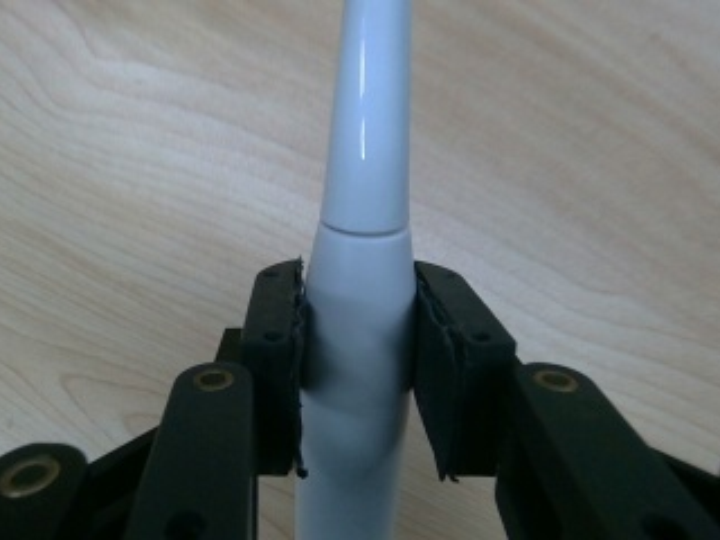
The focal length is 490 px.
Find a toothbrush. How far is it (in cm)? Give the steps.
Location: (361, 277)
Endpoints: (309, 267), (413, 272)
Apparent size = √((413 - 309)² + (272 - 267)²) = 104 px
Actual size ≈ 1.8 cm
Distance = focal length × actual size / apparent size = 490 × 1.8 / 104 = 8.5 cm
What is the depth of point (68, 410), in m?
0.186
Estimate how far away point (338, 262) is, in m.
0.083
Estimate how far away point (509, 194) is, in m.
0.185
